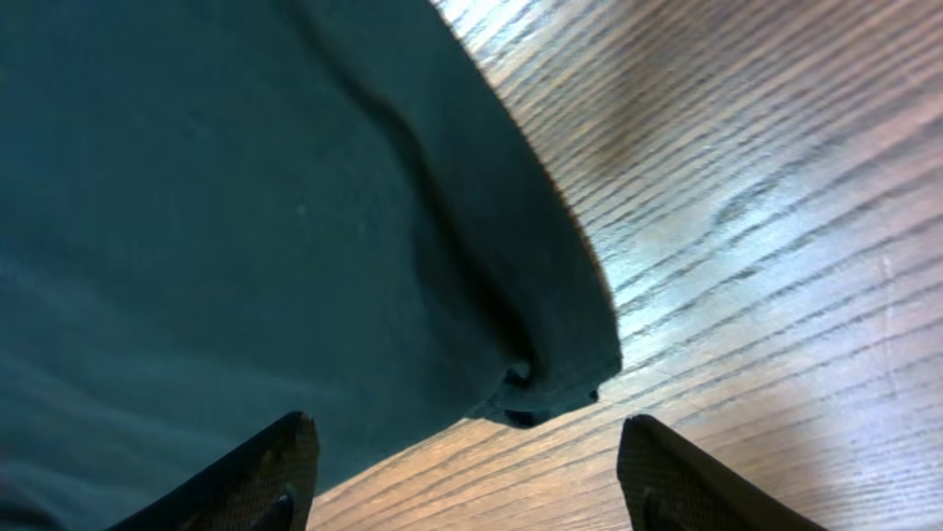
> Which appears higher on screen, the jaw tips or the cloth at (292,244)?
the cloth at (292,244)
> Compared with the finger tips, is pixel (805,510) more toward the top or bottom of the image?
bottom
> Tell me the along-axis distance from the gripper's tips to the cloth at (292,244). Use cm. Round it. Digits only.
7
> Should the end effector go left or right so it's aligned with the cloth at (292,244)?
left
